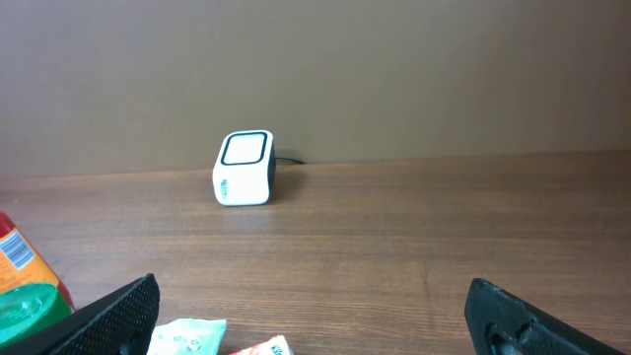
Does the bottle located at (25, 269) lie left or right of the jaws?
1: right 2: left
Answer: 2
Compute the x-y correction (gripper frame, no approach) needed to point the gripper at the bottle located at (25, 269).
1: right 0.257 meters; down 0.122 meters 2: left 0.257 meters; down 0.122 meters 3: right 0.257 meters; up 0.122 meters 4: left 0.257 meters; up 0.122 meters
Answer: 2
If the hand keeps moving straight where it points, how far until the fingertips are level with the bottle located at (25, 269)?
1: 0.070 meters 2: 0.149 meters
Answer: 2
